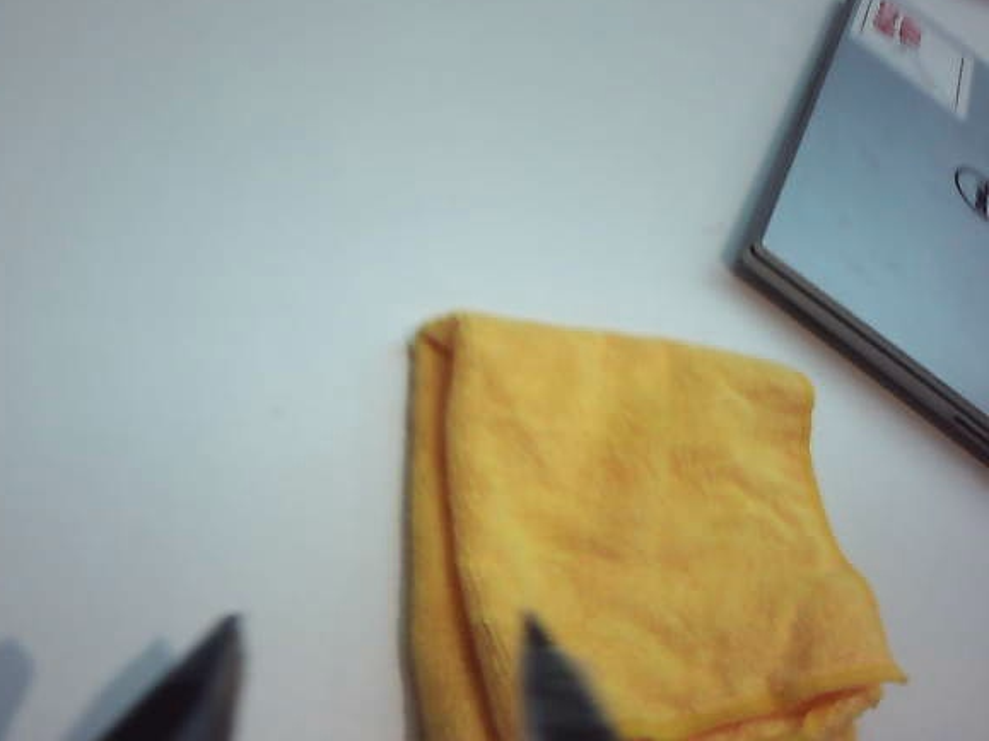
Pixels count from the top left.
Down or up in the picture: which way must the yellow rag go to end up at the laptop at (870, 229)?
(1) up (2) down
1
Toward which side of the frame must the yellow rag be moved to get to the laptop? Pick left or right.
(1) right (2) left
1
compared to the laptop, is the yellow rag closer to or farther from the camera?
(1) closer (2) farther
1
